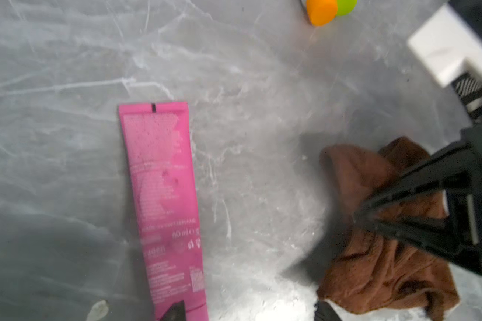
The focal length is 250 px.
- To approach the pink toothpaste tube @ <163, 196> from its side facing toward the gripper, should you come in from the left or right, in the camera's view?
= right
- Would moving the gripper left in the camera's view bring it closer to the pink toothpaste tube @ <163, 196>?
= yes
